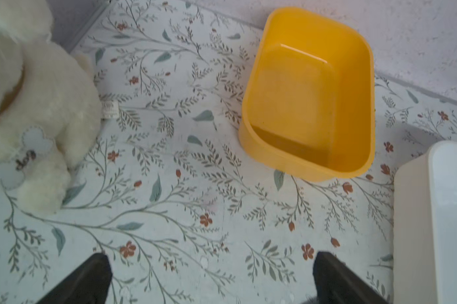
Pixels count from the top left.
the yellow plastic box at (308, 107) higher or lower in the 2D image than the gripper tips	higher
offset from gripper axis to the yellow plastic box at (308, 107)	right 14.2 cm; down 2.5 cm
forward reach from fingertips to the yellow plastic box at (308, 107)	26.7 cm
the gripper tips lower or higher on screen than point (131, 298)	higher
